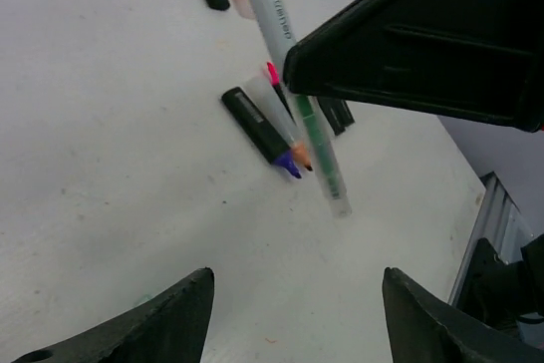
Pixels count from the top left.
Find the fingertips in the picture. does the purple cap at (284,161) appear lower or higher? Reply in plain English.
In the picture, the purple cap at (284,161) appears higher than the fingertips.
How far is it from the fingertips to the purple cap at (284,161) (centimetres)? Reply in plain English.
Estimated at 21.7 centimetres.
